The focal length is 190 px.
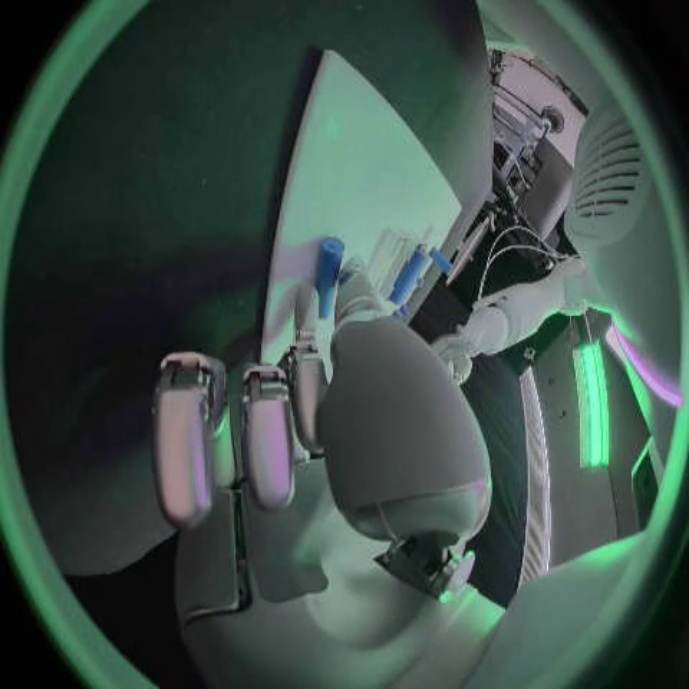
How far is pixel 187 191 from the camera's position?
0.046 meters

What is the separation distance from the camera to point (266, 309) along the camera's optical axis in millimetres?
113

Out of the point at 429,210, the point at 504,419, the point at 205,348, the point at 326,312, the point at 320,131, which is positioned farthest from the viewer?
the point at 504,419

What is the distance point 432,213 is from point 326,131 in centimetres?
19.6

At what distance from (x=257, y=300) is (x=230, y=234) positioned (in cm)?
4.1

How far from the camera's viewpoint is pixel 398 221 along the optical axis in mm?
162

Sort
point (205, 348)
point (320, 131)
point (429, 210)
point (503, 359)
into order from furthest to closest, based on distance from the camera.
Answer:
point (503, 359)
point (429, 210)
point (205, 348)
point (320, 131)

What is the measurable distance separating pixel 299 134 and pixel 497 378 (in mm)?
2758

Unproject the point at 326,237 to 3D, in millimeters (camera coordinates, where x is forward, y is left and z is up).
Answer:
(111, 8, 52)

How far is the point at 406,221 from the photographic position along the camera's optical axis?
0.174 m

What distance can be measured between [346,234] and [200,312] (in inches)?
3.84

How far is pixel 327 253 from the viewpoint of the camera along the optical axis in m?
0.105

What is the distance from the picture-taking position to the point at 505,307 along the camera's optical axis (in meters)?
0.366

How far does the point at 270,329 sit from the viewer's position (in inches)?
4.96

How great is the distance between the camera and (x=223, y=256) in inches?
2.88

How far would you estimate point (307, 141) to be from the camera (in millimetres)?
64

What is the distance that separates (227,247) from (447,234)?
15.49 inches

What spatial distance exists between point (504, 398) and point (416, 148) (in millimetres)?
2607

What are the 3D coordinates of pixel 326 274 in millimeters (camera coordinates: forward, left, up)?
(112, 8, 33)

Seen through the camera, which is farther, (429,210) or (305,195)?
(429,210)

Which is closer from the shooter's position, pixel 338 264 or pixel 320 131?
pixel 320 131

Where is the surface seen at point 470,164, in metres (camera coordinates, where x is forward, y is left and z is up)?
(0.205, -0.198, 0.220)

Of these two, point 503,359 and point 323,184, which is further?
point 503,359
